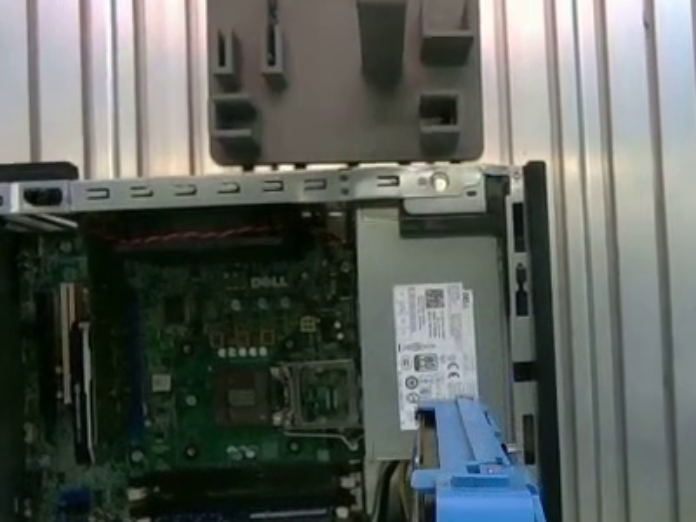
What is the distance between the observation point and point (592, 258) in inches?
20.64

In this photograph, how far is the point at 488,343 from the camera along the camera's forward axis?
36.5 cm

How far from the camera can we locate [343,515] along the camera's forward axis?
0.481 m

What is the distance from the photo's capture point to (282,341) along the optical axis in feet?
1.682

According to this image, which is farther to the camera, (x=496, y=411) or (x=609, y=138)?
(x=609, y=138)

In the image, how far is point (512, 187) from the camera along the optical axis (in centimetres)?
36.3

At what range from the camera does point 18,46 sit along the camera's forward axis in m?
0.566

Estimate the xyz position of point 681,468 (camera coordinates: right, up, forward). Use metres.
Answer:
(0.261, -0.163, 0.505)

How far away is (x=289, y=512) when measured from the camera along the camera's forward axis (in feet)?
1.600

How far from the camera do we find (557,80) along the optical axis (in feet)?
1.766

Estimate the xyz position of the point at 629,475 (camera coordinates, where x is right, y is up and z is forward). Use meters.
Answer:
(0.219, -0.168, 0.508)

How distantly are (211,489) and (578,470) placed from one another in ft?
0.911

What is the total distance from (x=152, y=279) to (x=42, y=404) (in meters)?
0.119

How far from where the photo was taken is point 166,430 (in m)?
0.513

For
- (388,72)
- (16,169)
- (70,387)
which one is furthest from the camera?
(388,72)

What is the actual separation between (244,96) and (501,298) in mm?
248

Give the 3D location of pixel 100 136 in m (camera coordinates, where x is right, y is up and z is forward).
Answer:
(-0.187, 0.094, 0.555)

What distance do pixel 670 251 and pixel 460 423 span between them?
15.90 inches

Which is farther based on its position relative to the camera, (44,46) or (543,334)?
(44,46)

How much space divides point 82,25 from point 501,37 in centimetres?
32.3

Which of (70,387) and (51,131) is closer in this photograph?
(70,387)

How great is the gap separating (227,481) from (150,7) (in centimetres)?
36.3

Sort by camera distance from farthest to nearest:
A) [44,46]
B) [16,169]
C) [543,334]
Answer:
[44,46], [16,169], [543,334]
